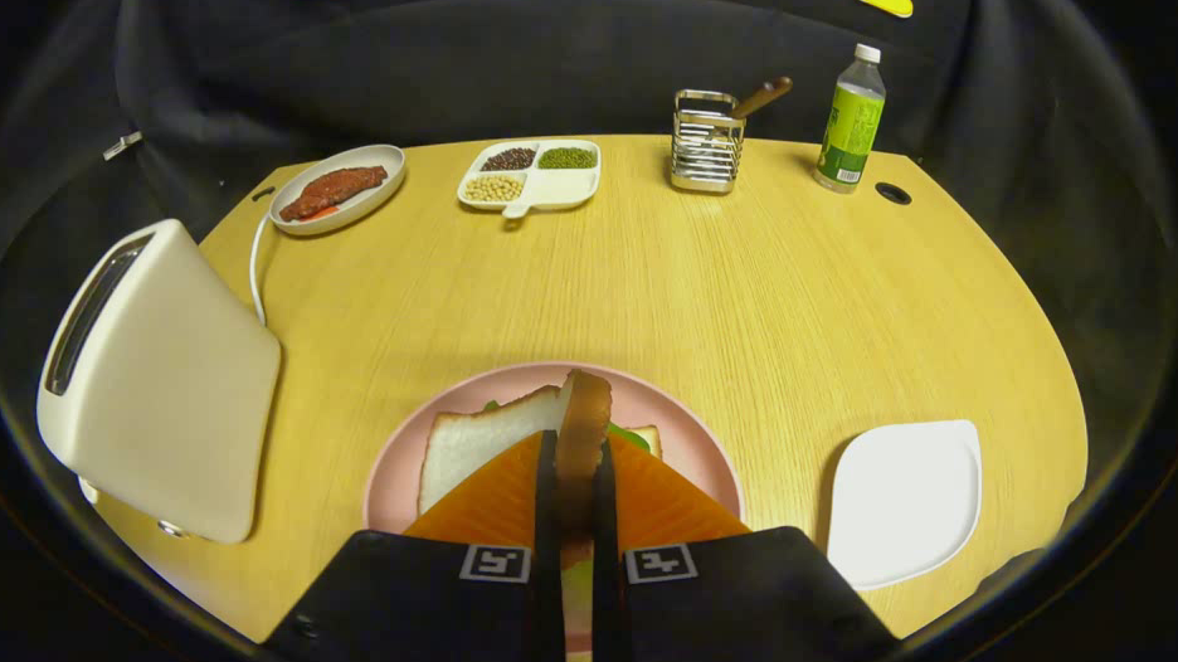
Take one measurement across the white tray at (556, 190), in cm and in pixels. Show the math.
True size ≈ 15.5 cm
Opposite edges: (459, 181), (600, 176)
Apparent size = √((600 − 459)² + (181 − 176)²) = 141 px
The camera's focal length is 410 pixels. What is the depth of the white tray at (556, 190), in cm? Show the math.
Distance from the camera = focal length × true size ÷ apparent size = 410 × 15.5 ÷ 141 = 45.1 cm
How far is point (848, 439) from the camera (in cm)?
20.8
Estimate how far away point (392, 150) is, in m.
0.50
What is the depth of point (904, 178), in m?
0.46
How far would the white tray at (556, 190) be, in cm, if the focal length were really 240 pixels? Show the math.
Distance from the camera = focal length × true size ÷ apparent size = 240 × 15.5 ÷ 141 = 26.4 cm
